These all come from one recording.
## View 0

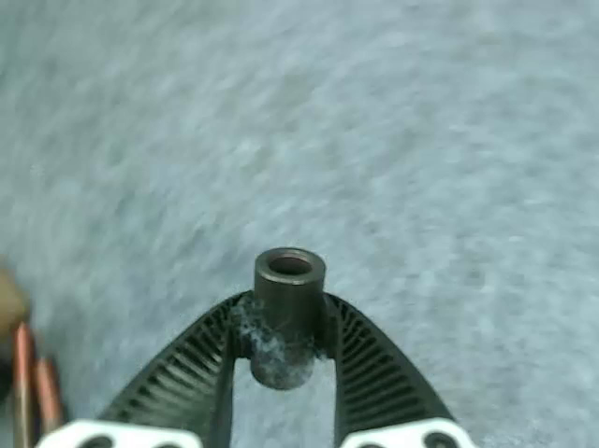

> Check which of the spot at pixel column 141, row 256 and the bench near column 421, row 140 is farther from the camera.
the spot at pixel column 141, row 256
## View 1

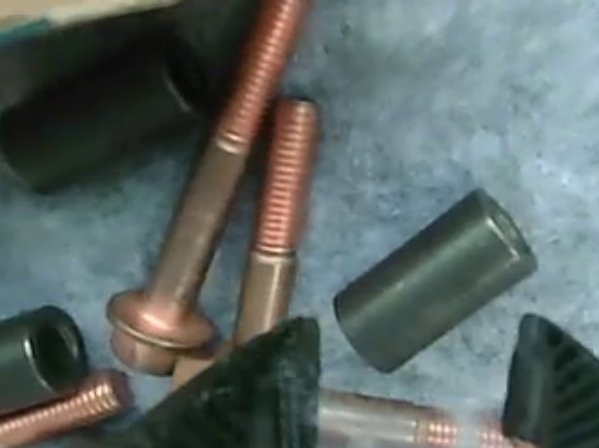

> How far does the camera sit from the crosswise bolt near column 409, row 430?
roughly 16.3 centimeters
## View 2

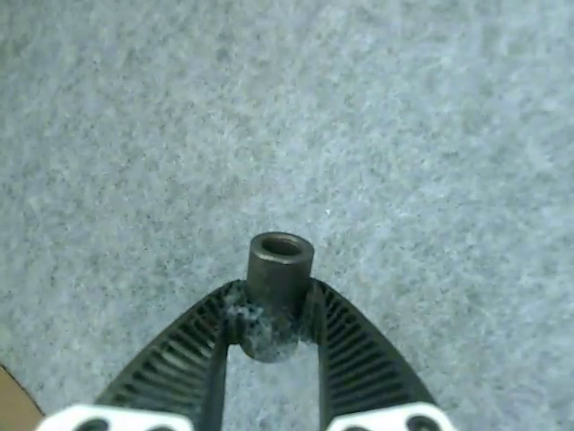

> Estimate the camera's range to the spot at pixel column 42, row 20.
roughly 21.8 centimeters
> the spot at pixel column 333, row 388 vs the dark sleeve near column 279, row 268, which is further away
the dark sleeve near column 279, row 268
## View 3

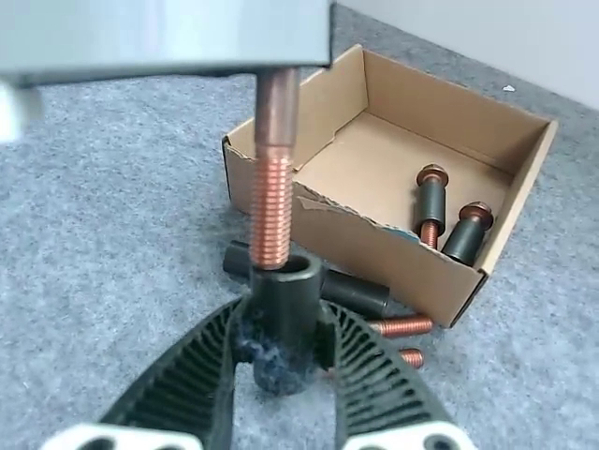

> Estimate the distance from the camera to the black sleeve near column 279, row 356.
roughly 10.5 centimeters
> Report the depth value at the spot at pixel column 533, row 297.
roughly 24.2 centimeters
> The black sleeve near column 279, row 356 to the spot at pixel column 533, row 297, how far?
roughly 19.3 centimeters
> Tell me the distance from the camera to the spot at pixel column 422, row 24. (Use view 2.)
roughly 14.8 centimeters
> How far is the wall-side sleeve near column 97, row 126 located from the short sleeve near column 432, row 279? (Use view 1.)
roughly 6.4 centimeters
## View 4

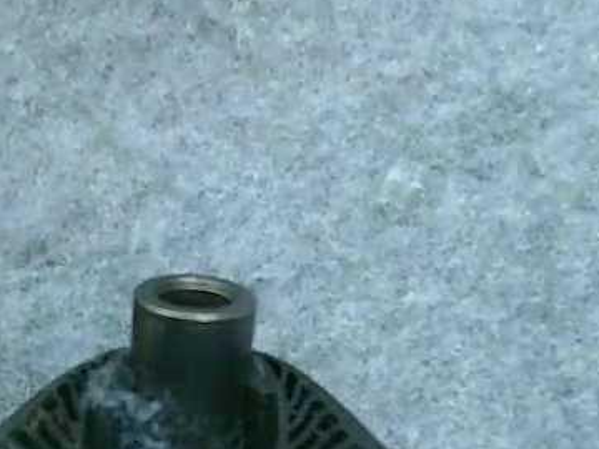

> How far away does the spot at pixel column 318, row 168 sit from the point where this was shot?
roughly 19.0 centimeters
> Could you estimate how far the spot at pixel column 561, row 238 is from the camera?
roughly 17.8 centimeters
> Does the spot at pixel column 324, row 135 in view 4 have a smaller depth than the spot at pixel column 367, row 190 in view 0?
no
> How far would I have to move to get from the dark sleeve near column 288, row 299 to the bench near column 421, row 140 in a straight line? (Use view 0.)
roughly 8.8 centimeters
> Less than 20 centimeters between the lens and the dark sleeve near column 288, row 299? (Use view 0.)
yes
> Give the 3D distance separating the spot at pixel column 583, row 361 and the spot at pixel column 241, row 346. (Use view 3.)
roughly 19.7 centimeters
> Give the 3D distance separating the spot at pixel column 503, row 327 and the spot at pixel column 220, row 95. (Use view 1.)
roughly 7.0 centimeters
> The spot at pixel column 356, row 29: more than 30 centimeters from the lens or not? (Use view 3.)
yes
